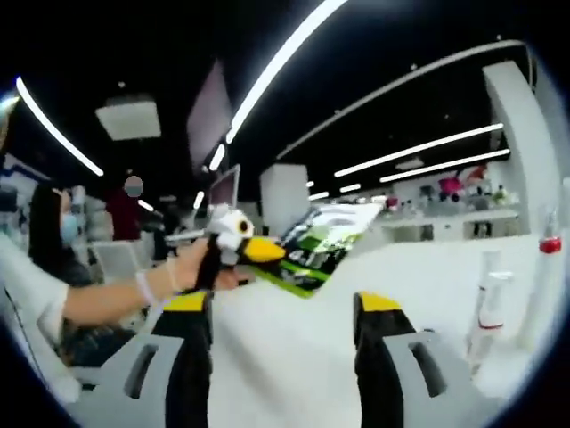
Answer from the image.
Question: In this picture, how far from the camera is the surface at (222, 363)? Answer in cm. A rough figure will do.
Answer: Looks like 19 centimetres.

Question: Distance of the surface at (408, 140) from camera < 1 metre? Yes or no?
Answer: No

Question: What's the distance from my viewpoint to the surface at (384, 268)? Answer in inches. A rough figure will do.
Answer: The surface at (384, 268) sits about 22 inches away.

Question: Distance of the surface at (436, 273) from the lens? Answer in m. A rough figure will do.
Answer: 0.39 metres or so.

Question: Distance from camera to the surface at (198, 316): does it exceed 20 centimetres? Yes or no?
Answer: No

